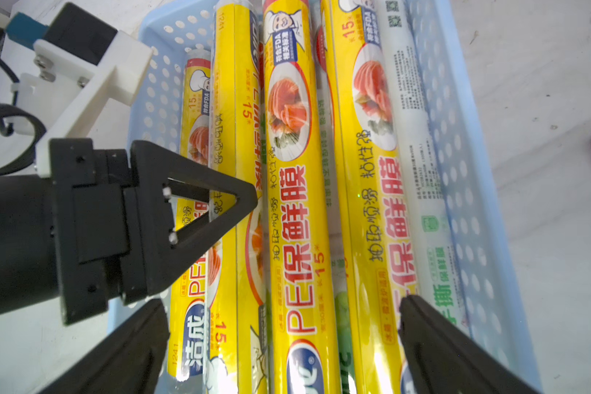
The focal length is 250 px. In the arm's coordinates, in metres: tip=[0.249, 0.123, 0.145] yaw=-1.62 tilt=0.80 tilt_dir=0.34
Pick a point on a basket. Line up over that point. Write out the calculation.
Basket: pixel (177, 27)
Where the gripper would land: (317, 286)
Offset right in the picture ≈ -0.139 m
Offset up in the picture ≈ 0.221 m
Picture right, in the arm's axes = (cos(yaw), sin(yaw)) = (cos(-1.62), sin(-1.62)) = (-0.049, -0.999)
Picture up, in the arm's axes = (-sin(yaw), cos(yaw)) = (0.999, -0.049)
Move = offset right * picture right + offset up * picture up = -0.139 * (-0.049, -0.999) + 0.221 * (0.999, -0.049) = (0.228, 0.128) m
Target = tip + move = (0.249, 0.123) + (0.228, 0.128) = (0.477, 0.251) m
Length of the move = sqrt(0.228^2 + 0.128^2) = 0.261 m
Lined up to begin with (within 0.02 m)? 0.261 >= 0.02, so no
